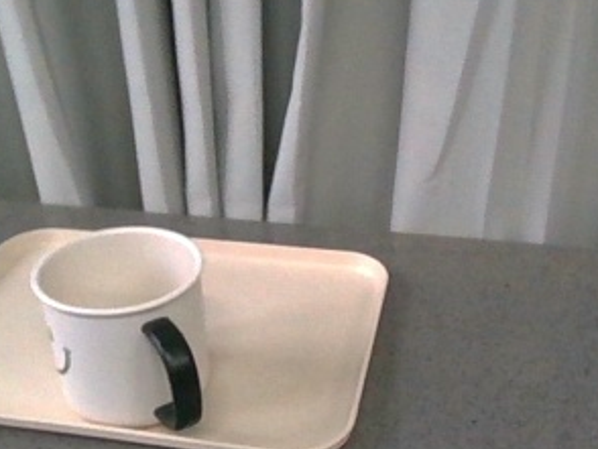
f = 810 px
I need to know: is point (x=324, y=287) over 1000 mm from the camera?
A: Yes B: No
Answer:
B
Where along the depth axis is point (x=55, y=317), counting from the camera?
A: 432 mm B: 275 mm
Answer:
A
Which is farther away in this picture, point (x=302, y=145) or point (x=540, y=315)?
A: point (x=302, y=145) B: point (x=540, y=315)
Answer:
A
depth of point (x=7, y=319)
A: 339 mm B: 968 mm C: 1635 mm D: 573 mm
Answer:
D
